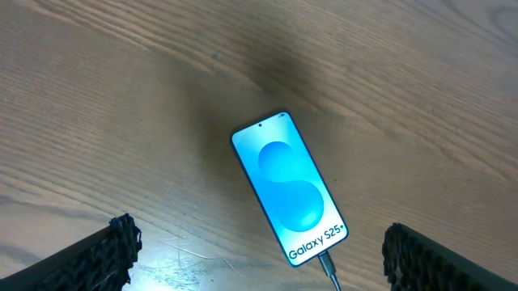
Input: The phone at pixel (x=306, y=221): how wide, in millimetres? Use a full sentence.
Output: To fit around the phone at pixel (x=306, y=221), the fingers should spread 74 mm.
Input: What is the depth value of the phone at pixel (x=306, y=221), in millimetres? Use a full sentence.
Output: From the lens, the phone at pixel (x=306, y=221) is about 281 mm away.
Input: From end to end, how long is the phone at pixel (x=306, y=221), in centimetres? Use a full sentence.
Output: In the real world, the longest dimension of the phone at pixel (x=306, y=221) is about 15.6 cm.
